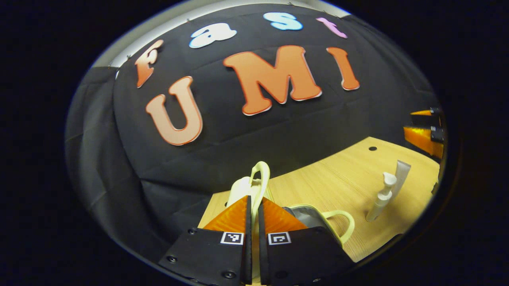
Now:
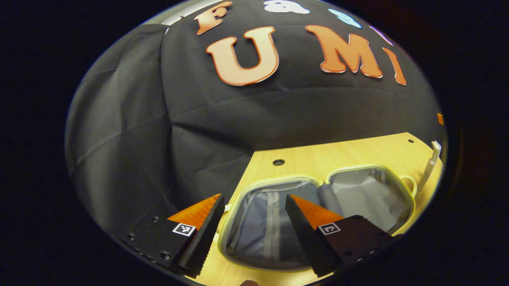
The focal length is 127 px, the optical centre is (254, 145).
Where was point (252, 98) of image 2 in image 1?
[193, 154]
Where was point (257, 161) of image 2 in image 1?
[213, 203]
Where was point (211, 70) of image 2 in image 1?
[155, 131]
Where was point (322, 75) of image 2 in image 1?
[246, 120]
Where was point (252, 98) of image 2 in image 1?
[193, 155]
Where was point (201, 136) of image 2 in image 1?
[166, 186]
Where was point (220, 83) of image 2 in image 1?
[165, 143]
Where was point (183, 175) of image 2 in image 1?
[163, 217]
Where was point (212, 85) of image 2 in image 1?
[160, 145]
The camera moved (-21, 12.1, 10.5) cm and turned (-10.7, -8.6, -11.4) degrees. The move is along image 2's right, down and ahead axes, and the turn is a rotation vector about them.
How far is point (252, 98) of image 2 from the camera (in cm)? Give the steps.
Same point in image 1: (193, 155)
Lens distortion: too large to triangulate
Depth ≈ 53.0 cm
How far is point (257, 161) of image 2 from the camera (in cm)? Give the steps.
Same point in image 1: (213, 203)
Lens distortion: too large to triangulate
Depth ≈ 63.0 cm
